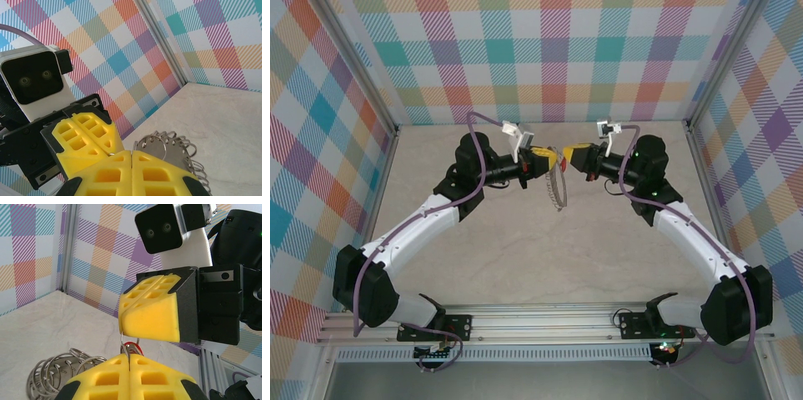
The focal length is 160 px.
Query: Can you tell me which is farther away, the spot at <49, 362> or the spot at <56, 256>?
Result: the spot at <56, 256>
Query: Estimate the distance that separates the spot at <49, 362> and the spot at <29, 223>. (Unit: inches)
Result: approximately 17.7 inches
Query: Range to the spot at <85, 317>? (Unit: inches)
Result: approximately 26.4 inches
